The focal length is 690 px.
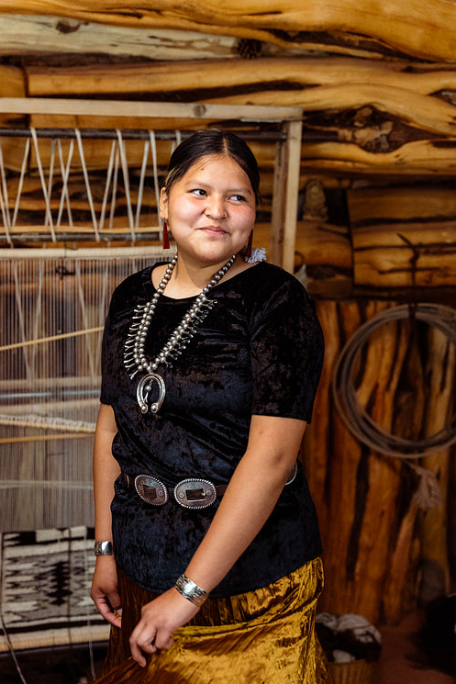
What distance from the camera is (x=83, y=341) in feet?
7.52

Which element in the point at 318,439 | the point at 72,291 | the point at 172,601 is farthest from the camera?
the point at 318,439

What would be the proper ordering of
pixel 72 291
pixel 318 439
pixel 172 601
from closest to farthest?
pixel 172 601
pixel 72 291
pixel 318 439

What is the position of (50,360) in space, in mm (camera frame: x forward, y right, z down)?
(2275, -582, 60)

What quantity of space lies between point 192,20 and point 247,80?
28cm

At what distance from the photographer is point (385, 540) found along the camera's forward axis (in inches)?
109

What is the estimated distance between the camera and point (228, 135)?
1.26 metres

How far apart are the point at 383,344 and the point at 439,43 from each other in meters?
1.14

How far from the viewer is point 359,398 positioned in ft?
8.83

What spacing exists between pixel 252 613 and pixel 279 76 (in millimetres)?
1942

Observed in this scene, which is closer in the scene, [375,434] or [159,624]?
[159,624]

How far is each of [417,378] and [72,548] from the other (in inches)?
57.9

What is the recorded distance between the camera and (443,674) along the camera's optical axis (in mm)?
2531

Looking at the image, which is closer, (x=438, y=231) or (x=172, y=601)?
(x=172, y=601)

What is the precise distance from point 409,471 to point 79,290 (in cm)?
151

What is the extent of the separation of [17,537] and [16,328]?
0.80m

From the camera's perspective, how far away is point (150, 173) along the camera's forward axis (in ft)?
8.50

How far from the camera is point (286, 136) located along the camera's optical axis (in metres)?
2.23

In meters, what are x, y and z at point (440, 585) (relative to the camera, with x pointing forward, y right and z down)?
(2.88, 0.88, 1.01)

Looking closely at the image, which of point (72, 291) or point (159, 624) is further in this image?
point (72, 291)

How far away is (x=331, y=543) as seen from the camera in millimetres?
2722

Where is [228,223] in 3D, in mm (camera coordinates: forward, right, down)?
(1211, 2, -207)

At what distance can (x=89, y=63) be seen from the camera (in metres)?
2.46
